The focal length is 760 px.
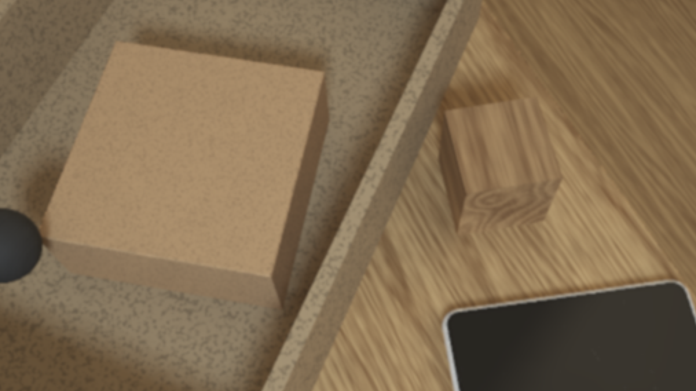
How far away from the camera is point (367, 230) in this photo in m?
0.422

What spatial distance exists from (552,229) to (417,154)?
99 millimetres

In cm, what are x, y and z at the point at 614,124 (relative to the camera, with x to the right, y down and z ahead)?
(52.9, -14.0, 148.9)

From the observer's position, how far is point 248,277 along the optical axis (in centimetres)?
41.0

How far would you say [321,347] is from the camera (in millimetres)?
409

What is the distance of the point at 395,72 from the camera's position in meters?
0.528

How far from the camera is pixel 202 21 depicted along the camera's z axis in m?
0.554

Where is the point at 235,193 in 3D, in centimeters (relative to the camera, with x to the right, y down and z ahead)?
(-6.2, -0.1, 42.6)

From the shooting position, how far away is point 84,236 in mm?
417

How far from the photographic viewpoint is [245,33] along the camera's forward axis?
54.8 cm

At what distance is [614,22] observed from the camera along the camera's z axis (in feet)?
5.274
